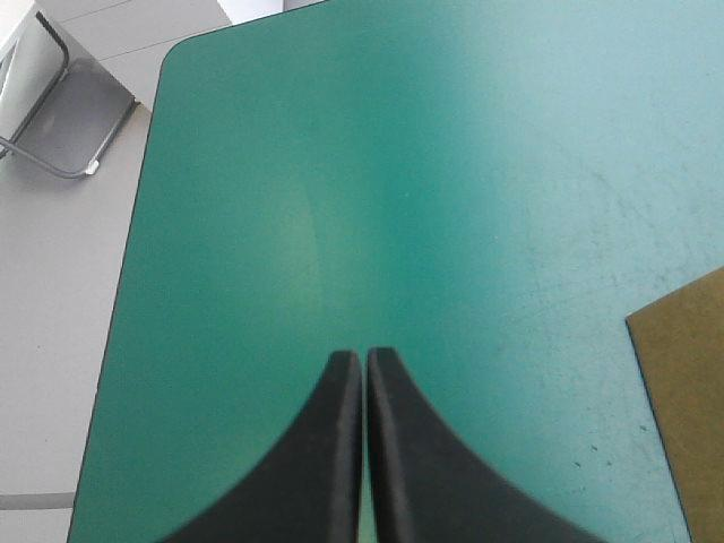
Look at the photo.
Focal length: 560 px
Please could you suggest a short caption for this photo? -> Gripper above a green tabletop
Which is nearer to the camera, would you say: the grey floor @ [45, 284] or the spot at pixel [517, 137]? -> The spot at pixel [517, 137].
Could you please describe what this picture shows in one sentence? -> A dark two-pronged gripper reaches over a mostly bare green surface, with a flat brown object at the right edge and a pale floor with a bent metal tube at the left.
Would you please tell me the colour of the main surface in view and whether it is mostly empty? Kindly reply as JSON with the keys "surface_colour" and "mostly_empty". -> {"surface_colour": "green", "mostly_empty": true}
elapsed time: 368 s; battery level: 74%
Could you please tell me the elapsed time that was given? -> 368 s
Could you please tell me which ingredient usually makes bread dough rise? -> Yeast
